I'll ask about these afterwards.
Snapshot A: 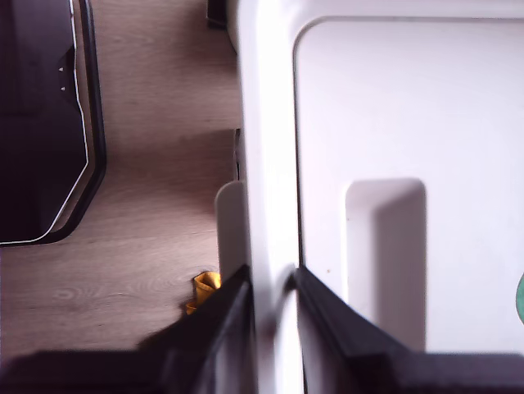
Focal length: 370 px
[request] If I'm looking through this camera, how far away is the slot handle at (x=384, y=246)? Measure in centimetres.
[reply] 14.1
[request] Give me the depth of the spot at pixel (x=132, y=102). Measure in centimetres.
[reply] 72.8
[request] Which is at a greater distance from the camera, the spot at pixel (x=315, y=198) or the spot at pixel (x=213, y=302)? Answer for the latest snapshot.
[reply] spot at pixel (x=315, y=198)
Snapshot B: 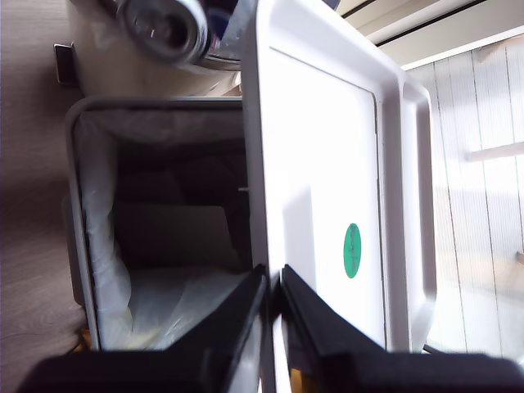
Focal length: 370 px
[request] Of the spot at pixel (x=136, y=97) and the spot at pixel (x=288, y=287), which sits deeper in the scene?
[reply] spot at pixel (x=136, y=97)
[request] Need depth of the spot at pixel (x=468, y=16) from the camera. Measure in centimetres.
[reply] 46.5
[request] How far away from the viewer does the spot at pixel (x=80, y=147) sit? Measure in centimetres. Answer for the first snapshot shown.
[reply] 63.8
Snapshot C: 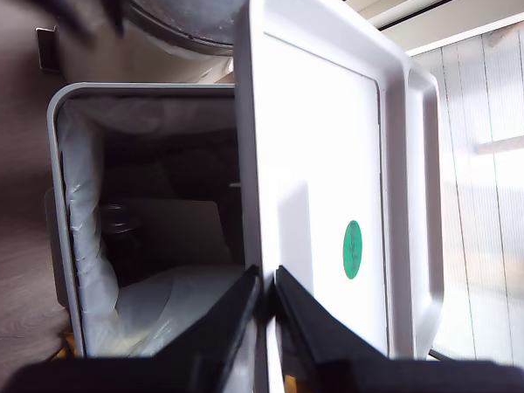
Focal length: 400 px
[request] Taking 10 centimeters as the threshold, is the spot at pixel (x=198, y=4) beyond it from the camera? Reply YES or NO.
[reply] YES
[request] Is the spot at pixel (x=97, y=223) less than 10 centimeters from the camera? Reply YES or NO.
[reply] NO
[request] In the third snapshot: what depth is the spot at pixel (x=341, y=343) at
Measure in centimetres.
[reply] 8.4
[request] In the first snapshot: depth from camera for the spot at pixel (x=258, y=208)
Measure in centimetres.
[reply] 11.1
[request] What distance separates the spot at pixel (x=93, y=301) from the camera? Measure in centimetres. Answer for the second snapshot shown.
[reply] 30.0
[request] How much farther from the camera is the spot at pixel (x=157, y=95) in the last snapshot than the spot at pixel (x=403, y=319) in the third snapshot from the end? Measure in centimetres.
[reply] 16.4
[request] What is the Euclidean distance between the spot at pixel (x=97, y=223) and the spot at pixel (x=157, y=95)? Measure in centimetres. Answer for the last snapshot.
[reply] 12.9
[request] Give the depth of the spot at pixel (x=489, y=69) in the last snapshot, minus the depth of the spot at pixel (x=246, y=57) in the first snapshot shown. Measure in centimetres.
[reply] 44.2
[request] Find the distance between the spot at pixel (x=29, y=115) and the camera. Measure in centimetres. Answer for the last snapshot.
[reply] 84.6
